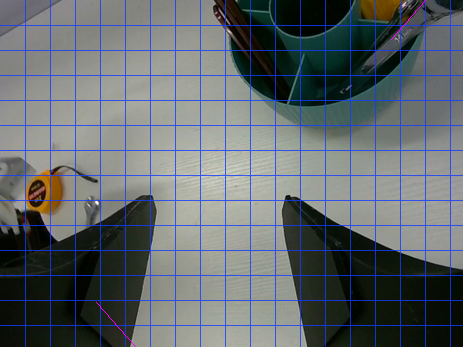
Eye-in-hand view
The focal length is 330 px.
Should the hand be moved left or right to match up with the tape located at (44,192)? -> Left.
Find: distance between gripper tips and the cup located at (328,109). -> Approximately 13.4 cm.
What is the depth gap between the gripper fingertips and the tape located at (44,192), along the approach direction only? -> Approximately 17.9 cm.
